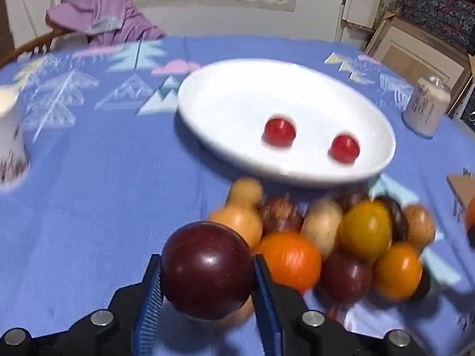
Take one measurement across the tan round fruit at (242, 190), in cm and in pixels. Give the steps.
Physical size ≈ 2.7 cm
Endpoints: (230, 189), (263, 194)
Apparent size = √((263 − 230)² + (194 − 189)²) = 33 px
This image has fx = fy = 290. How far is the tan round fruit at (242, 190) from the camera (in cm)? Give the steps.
Depth = focal length × physical size / apparent size = 290 × 2.7 / 33 = 23.7 cm
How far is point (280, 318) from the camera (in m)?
0.078
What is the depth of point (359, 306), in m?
0.185
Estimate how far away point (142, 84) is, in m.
0.398
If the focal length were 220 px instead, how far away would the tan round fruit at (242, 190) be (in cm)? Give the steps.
Depth = focal length × physical size / apparent size = 220 × 2.7 / 33 = 18.0 cm
